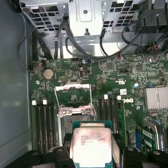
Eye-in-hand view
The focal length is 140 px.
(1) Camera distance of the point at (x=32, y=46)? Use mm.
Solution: 299
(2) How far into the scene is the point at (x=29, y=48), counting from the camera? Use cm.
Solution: 28.9
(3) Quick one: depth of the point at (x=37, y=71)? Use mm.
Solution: 281
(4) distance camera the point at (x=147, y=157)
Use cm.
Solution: 10.5
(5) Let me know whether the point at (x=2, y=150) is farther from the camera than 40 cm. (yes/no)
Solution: no
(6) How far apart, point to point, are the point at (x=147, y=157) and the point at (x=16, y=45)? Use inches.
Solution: 9.7
